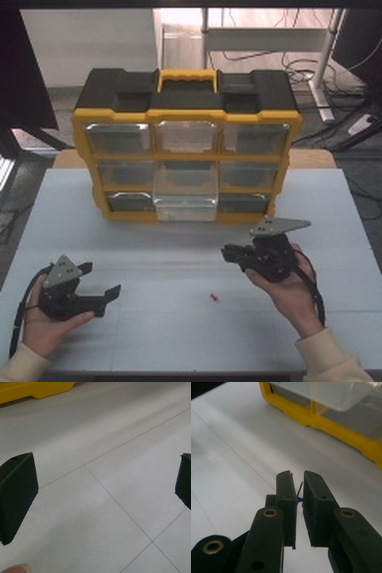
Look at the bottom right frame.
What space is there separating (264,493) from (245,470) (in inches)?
2.16

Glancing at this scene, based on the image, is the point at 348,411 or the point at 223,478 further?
the point at 223,478

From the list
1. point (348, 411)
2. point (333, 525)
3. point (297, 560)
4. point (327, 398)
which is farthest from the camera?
point (348, 411)

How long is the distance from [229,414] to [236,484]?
19.5cm

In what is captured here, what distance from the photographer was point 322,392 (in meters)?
0.13

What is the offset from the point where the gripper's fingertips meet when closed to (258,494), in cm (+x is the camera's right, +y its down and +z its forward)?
(-4.5, 1.7, 12.6)

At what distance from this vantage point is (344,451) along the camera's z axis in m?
0.26

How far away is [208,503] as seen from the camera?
24.1 centimetres

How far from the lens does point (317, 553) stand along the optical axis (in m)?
0.18

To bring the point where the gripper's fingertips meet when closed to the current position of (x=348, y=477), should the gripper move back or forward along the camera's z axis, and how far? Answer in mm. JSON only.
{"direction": "forward", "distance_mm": 121}

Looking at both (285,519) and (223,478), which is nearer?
(285,519)

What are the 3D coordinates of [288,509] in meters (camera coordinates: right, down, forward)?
(0.001, 0.015, 0.079)

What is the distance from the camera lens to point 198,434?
34.3 cm

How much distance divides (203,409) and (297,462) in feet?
0.94

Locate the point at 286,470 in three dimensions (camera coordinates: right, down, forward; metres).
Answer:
(-0.001, -0.011, 0.258)

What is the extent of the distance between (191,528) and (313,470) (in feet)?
0.60

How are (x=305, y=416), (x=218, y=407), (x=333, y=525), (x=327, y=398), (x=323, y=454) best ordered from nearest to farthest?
(x=333, y=525) < (x=327, y=398) < (x=323, y=454) < (x=305, y=416) < (x=218, y=407)

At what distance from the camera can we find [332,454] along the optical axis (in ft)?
0.86

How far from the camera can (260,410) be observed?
0.36m

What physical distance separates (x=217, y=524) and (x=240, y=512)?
3.2 centimetres

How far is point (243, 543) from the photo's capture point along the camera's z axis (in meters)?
0.07

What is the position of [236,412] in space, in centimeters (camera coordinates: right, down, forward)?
(-10.8, -14.0, 37.0)

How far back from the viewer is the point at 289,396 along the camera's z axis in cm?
32.2

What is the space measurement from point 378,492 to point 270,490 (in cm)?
13.7

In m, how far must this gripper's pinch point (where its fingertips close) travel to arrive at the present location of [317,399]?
0.08

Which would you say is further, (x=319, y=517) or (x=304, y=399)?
(x=304, y=399)

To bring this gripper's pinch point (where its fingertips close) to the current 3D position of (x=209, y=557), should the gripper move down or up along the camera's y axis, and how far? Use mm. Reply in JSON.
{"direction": "down", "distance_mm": 18}
